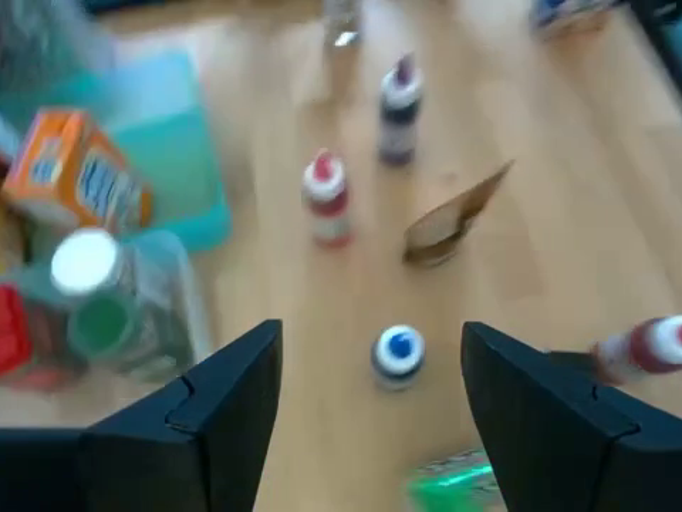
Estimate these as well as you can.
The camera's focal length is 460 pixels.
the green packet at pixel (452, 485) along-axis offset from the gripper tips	7.8cm
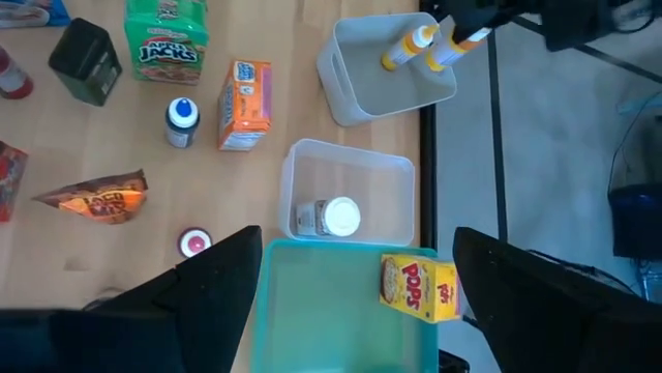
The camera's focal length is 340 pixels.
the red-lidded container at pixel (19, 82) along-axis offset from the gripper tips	25.6cm
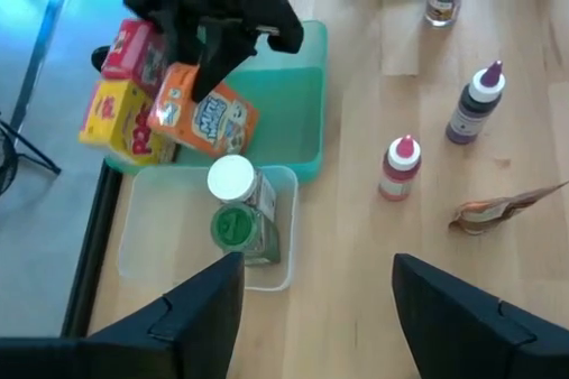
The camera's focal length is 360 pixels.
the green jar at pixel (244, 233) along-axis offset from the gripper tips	19.3cm
